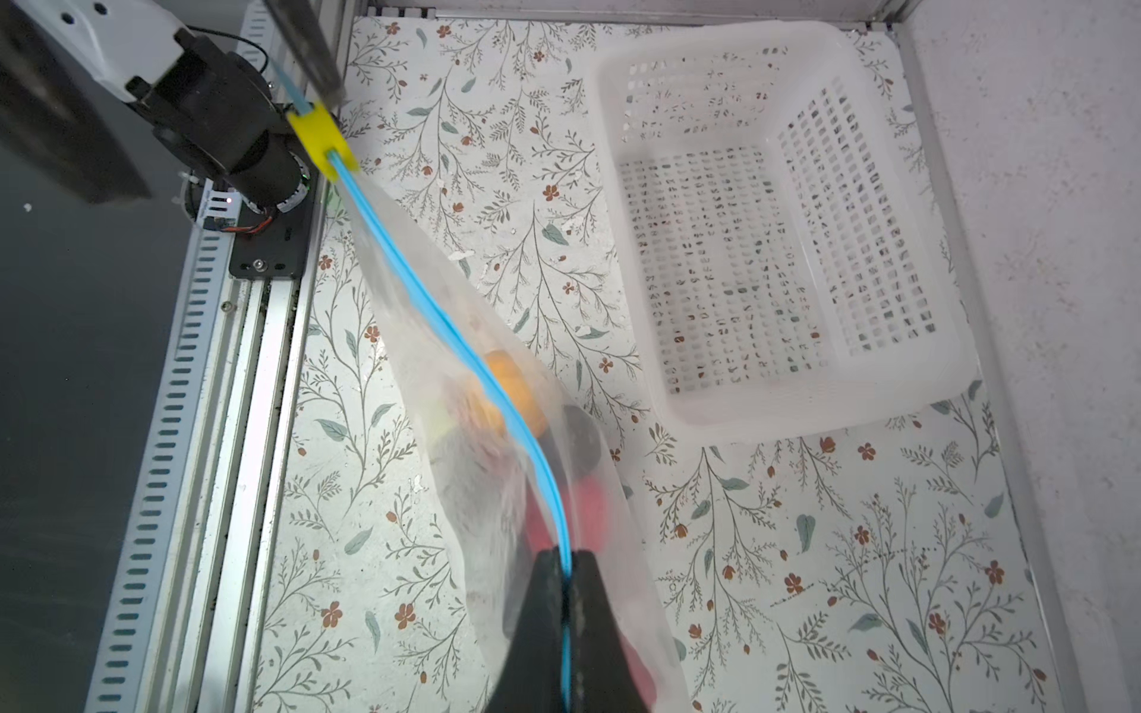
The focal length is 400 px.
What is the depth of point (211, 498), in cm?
36.4
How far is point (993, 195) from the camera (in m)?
0.45
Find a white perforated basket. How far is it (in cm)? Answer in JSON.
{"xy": [798, 318], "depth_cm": 42.3}
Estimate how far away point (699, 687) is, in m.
0.34
